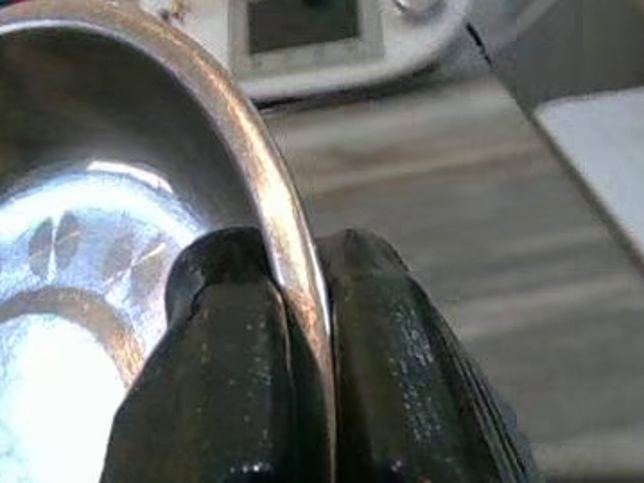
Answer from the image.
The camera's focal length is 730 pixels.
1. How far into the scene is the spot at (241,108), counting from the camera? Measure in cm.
9.5 centimetres, roughly.
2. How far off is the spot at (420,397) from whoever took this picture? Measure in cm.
The spot at (420,397) sits about 6.6 centimetres away.
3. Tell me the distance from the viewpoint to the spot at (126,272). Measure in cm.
Close to 14.2 centimetres.
